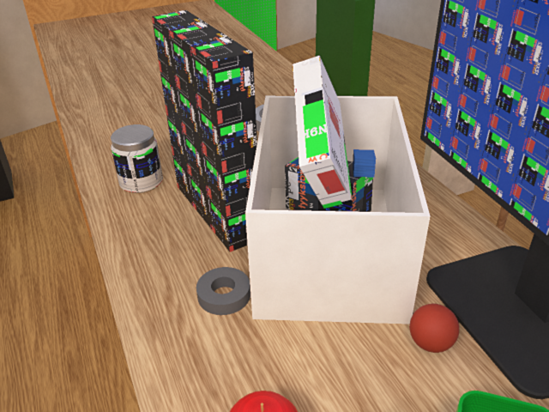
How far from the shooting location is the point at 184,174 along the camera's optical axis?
0.897 metres

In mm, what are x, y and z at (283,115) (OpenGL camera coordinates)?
(14, 141, -863)

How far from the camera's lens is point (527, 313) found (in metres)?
0.694

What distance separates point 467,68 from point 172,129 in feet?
1.451

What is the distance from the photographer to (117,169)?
0.928 m

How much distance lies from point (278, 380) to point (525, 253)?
15.92 inches

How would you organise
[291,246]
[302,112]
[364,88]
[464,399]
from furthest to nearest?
[364,88], [302,112], [291,246], [464,399]

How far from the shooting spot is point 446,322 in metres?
0.629

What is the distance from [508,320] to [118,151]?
0.627 m

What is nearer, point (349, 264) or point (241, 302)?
point (349, 264)

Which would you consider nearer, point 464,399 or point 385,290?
point 464,399

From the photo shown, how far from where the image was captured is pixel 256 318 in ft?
2.322

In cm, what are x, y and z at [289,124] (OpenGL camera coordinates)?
(2.4, 12.9, -87.1)

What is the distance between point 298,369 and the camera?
0.645 meters

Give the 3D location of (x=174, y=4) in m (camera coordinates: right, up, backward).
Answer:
(-0.331, 0.666, -1.833)

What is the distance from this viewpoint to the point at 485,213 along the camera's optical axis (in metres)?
2.261

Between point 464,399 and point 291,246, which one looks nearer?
point 464,399

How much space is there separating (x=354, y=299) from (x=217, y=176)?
247mm

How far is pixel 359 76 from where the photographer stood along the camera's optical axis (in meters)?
2.064

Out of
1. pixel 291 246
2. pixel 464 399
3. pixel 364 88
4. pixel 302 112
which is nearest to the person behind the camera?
pixel 464 399

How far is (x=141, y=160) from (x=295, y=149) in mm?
251

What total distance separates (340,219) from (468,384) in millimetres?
237

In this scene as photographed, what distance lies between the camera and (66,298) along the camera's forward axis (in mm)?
1922
